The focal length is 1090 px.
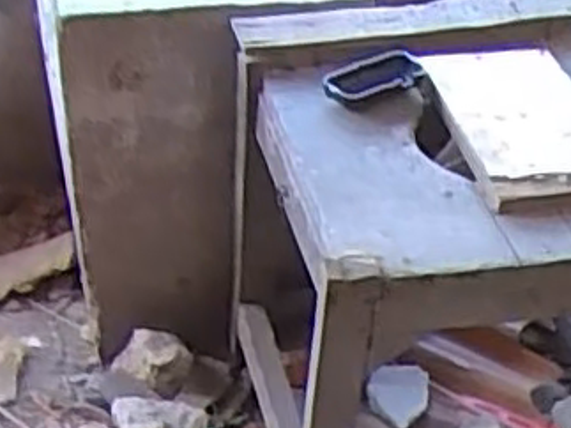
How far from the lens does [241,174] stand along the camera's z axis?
1.270m

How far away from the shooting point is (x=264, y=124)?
114.1cm

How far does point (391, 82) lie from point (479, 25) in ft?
0.555

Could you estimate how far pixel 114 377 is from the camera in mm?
1358

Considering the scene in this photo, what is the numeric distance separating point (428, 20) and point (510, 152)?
228mm

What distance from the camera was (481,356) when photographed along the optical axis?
140.6 centimetres

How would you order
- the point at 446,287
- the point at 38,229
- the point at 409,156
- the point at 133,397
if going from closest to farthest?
the point at 446,287 → the point at 409,156 → the point at 133,397 → the point at 38,229

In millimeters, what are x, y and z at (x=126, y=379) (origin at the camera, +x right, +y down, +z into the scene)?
(-195, 203, 1353)

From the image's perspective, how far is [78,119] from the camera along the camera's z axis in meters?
1.302

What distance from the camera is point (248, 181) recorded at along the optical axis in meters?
1.266

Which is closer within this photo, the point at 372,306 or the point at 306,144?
the point at 372,306

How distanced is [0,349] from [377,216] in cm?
63.6

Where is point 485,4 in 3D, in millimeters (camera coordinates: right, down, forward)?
(231, -243, 1253)

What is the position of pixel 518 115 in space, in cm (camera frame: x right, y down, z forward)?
(23.6, -10.0, 108.7)

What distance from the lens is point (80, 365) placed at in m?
1.399

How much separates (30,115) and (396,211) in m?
0.677

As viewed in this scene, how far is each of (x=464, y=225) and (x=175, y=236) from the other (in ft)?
1.564

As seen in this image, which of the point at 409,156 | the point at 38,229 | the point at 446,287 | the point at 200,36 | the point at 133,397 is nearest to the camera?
the point at 446,287

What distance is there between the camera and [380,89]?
1118 mm

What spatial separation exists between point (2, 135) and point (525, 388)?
0.777 m

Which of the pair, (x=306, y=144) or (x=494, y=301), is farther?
(x=306, y=144)

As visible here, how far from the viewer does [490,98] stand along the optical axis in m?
1.109

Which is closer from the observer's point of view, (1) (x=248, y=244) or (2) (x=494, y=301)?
(2) (x=494, y=301)
